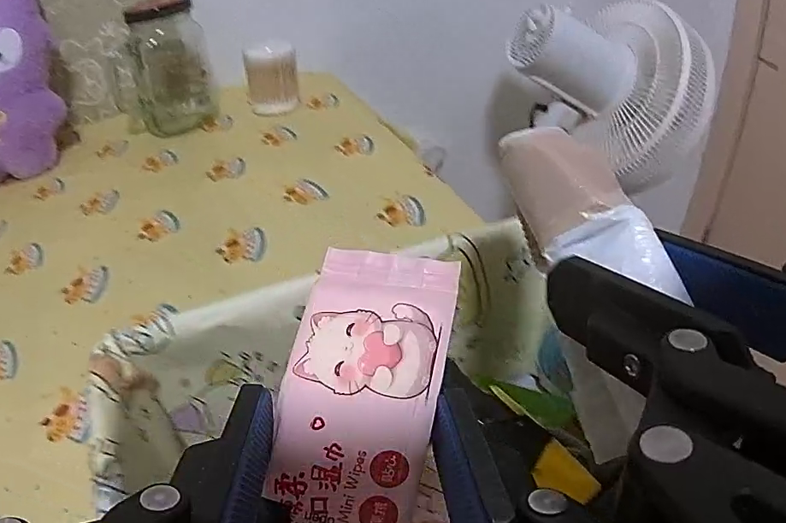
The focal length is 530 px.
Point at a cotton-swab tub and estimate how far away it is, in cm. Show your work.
Location: (272, 79)
Endpoints: (246, 83), (298, 77)
Apparent size = √((298 - 246)² + (83 - 77)²) = 52 px
Physical size ≈ 5.5 cm
Distance = focal length · physical size / apparent size = 530 · 5.5 / 52 = 56.1 cm
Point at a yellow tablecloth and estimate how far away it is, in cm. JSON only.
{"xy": [86, 249], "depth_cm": 37.2}
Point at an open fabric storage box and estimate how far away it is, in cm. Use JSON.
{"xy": [138, 351], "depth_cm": 16.0}
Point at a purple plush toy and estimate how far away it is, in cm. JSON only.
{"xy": [5, 86], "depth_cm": 42.8}
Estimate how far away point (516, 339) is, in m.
0.226
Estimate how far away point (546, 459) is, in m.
0.145
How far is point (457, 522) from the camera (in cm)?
9.0
